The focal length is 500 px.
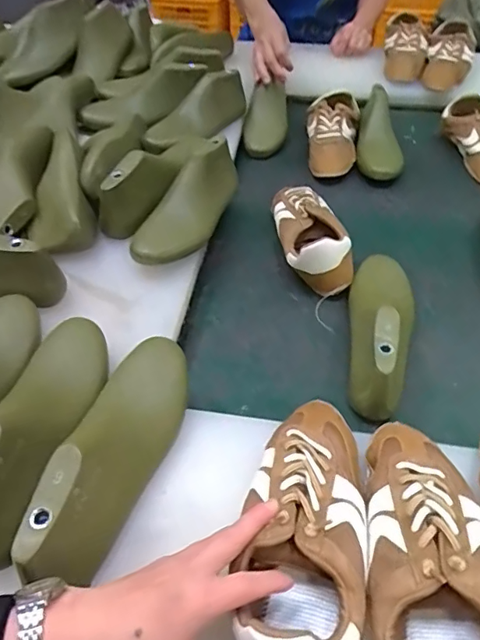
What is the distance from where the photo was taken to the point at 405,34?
113.1 centimetres

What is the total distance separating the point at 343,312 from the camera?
2.293 feet

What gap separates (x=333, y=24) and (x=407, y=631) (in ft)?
4.905

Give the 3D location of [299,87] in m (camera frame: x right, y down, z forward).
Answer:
(0.137, -0.534, 1.151)

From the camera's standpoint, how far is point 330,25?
1411 mm

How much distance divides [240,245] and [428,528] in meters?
0.506

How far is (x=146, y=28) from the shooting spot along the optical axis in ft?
3.779

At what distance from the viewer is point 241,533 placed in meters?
0.369

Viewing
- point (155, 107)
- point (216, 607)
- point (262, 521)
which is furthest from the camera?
point (155, 107)

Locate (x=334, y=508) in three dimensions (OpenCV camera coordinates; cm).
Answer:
(7.8, 15.6, 41.5)

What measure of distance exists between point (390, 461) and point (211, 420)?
0.582ft

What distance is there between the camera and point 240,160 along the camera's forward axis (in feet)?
3.147

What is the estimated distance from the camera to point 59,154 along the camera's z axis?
74.2 cm

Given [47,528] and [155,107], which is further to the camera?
[155,107]

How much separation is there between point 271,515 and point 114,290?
1.243 feet

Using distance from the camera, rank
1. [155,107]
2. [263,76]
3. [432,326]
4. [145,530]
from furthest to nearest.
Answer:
[263,76], [155,107], [432,326], [145,530]

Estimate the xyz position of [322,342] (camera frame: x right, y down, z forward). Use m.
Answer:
(0.108, 0.030, 0.658)

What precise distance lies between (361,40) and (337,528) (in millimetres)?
1176

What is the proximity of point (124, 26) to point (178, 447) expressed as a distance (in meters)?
1.025

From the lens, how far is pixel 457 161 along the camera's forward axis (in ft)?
3.158

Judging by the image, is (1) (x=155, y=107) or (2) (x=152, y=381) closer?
(2) (x=152, y=381)

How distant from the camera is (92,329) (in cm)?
57.2

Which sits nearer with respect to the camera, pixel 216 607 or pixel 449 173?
pixel 216 607
